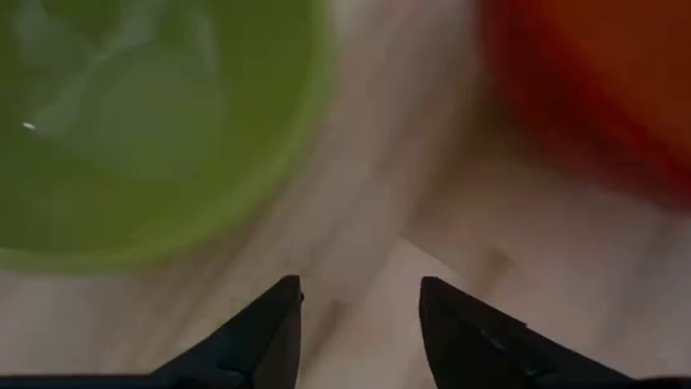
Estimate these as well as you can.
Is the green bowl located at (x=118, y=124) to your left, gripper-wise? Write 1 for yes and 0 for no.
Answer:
1
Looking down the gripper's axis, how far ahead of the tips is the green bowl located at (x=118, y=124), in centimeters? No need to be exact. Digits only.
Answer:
13
